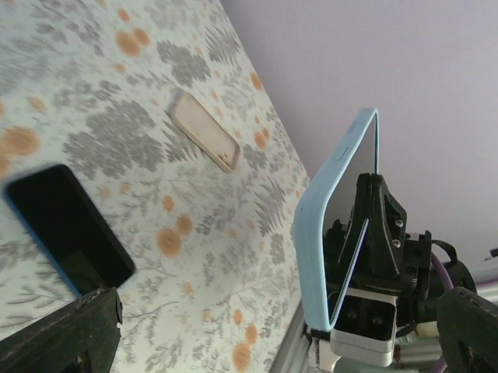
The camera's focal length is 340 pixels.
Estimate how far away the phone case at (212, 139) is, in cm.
60.9
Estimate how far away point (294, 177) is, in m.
0.829
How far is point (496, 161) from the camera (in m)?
0.780
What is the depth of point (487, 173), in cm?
79.7
